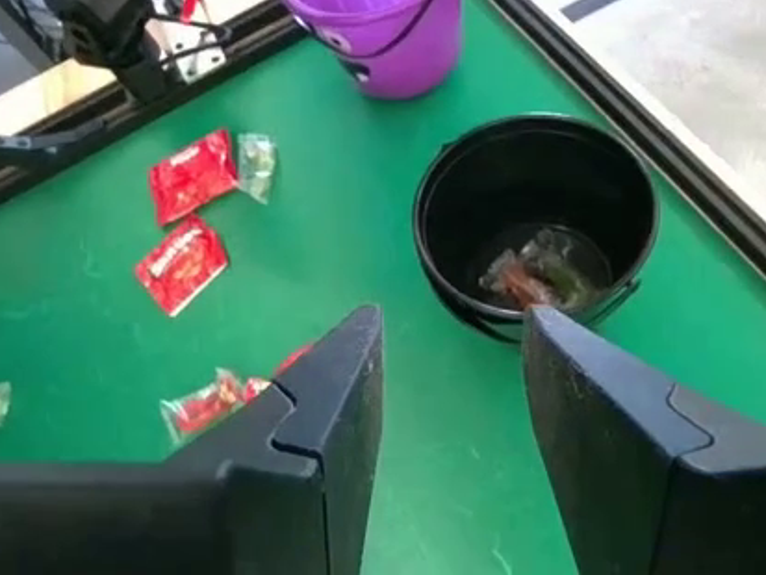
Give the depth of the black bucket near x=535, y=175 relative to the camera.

Close to 44.2 cm.

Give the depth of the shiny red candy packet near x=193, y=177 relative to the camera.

Close to 59.1 cm.

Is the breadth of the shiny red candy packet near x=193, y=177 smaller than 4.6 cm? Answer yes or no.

No.

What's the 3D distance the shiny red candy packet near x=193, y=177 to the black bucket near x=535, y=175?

My estimate is 33.8 cm.

